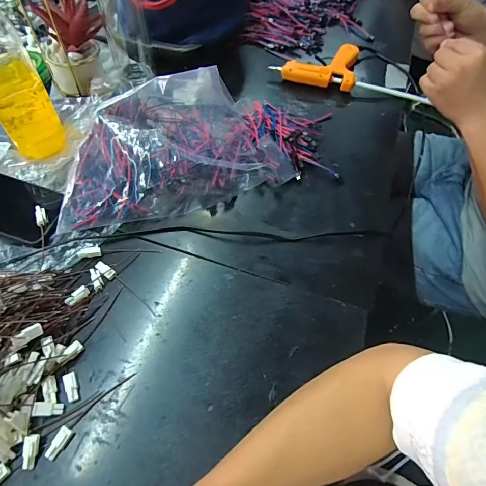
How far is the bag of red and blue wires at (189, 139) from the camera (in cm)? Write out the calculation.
Edge pixels: (69, 176), (317, 123)
True size ~ 34.2 cm
Size in the image = sqrt((317 - 69)**2 + (176 - 123)**2) = 254 px
Focal length ~ 360 px
Distance from the camera = focal length * true size / size in the image = 360 * 34.2 / 254 = 48.5 cm
